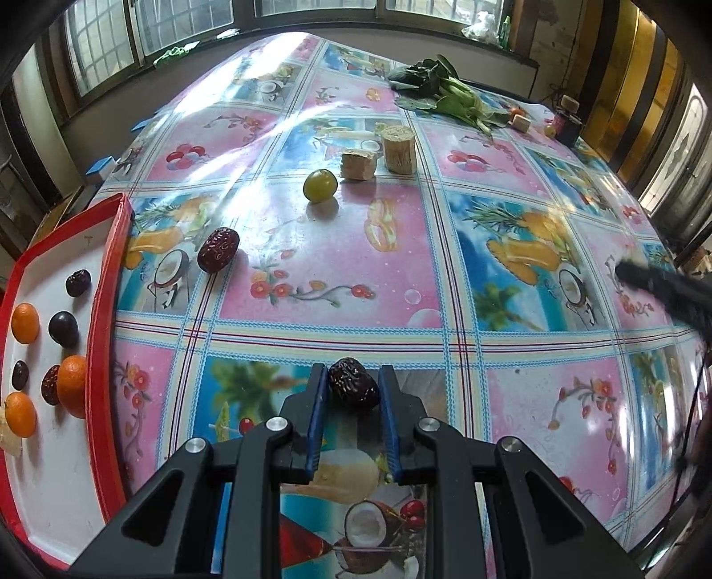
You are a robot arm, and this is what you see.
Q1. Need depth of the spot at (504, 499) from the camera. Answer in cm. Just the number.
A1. 5.0

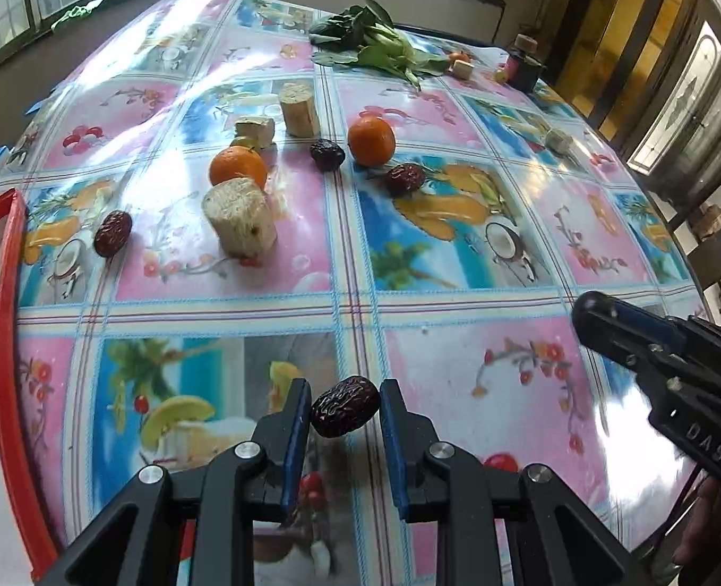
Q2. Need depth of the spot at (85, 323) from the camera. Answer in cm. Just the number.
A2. 13.6

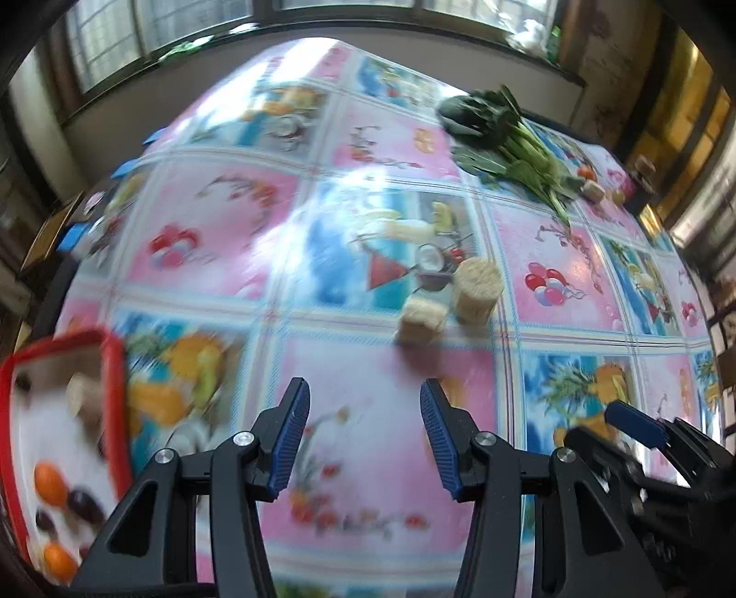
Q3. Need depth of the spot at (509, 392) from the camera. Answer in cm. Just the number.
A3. 15.0

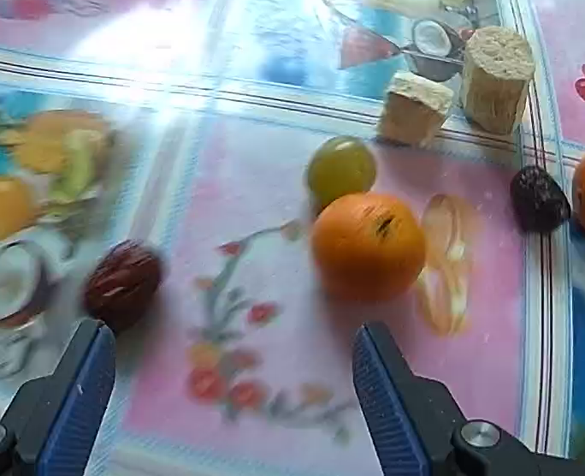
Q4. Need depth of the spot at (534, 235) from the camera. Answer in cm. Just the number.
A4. 18.8

